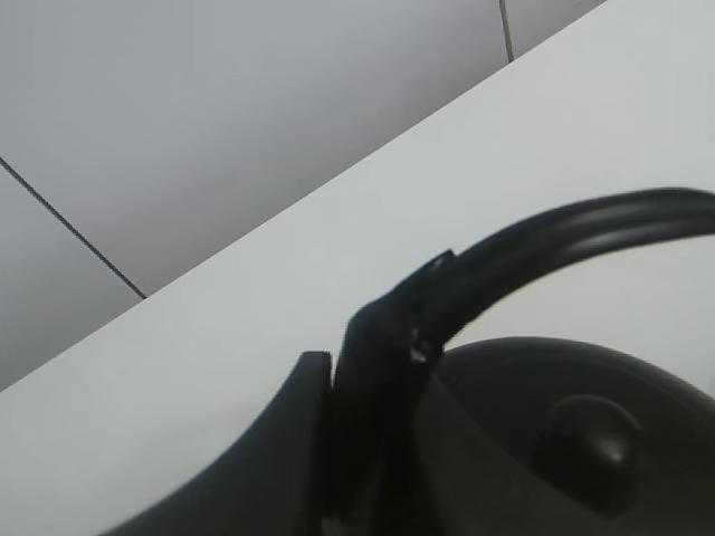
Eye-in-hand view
**Let me know the depth of the surface at column 686, row 352. Reply in plain English.**
Around 24 cm.

**which of the surface at column 152, row 448 and the surface at column 89, row 106 does the camera see from farther away
Reply in plain English.**
The surface at column 89, row 106 is further away.

**Is the surface at column 358, row 251 in excess of 20 cm from the lens? Yes or no?**
Yes.

**How far back from the lens is the surface at column 179, row 367? Reply in plain English.**
I'd say 35 cm.

